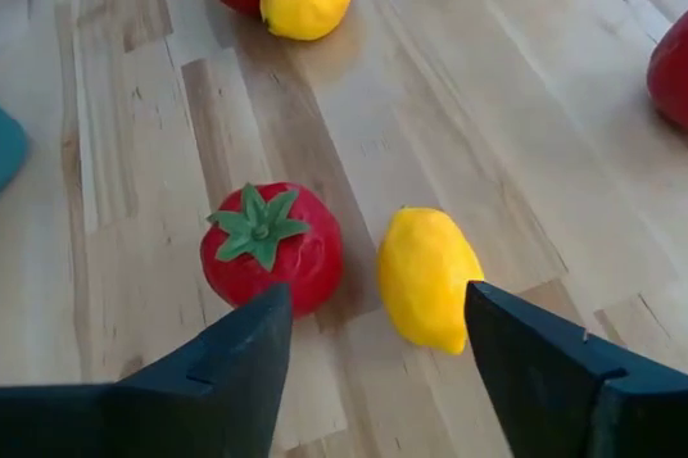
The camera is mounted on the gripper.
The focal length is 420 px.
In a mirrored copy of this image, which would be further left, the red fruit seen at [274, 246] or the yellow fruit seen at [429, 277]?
the yellow fruit
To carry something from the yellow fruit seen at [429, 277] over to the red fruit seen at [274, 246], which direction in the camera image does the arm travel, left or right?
left
